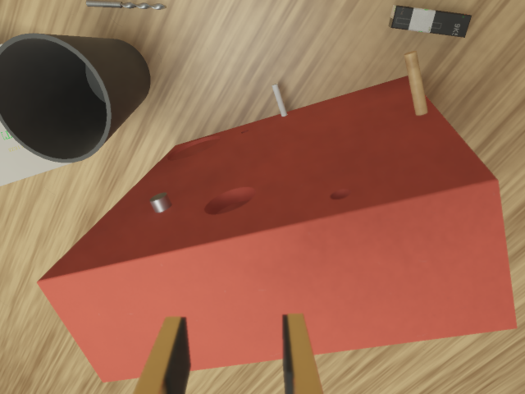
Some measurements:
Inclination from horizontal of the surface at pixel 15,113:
82 degrees
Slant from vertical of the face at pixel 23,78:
8 degrees
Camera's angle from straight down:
28 degrees
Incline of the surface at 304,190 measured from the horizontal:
90 degrees
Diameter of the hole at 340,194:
0.4 inches
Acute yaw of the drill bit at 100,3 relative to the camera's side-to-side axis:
2 degrees
